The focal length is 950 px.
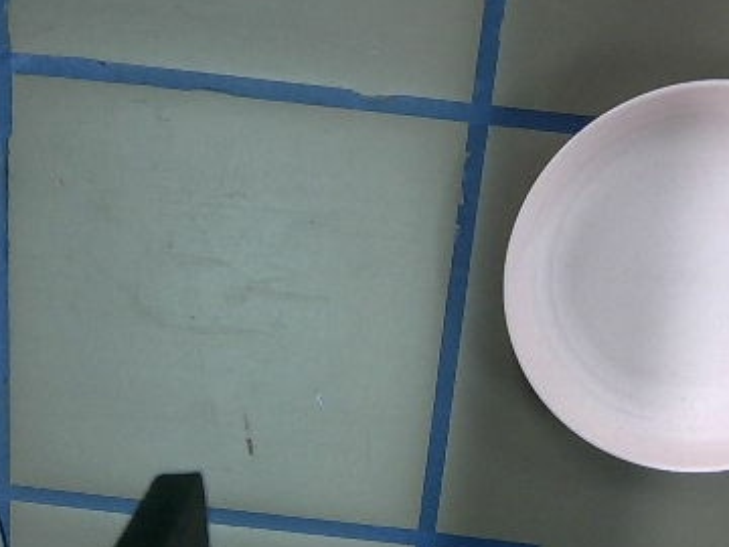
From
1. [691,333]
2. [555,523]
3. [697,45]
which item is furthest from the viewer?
[555,523]

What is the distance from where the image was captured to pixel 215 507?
21.03 inches

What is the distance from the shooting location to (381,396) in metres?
0.509

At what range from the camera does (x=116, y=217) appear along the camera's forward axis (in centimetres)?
49.5

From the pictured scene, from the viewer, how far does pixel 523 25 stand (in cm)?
45.3

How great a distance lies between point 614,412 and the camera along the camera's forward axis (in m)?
0.492

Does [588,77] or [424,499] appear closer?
[588,77]

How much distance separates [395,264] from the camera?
1.605 ft

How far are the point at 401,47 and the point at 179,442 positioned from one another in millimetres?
244

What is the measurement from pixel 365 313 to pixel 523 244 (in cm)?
9.4

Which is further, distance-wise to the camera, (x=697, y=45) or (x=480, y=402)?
(x=480, y=402)

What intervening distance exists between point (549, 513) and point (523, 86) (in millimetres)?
233

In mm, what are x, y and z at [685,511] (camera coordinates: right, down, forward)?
(176, 131, 512)

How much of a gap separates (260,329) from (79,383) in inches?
4.10

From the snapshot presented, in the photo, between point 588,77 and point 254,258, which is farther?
point 254,258

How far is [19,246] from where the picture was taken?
0.503 m

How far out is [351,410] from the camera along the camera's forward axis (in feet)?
1.682

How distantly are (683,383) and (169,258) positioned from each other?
27.7cm

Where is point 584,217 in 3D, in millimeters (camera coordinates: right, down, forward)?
(110, -28, 467)

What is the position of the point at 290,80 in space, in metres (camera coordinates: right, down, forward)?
(-0.036, -0.095, 0.469)

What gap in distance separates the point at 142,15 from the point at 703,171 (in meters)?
0.285

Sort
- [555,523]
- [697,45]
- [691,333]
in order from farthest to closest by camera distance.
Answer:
[555,523] > [691,333] > [697,45]

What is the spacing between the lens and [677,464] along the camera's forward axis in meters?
0.479
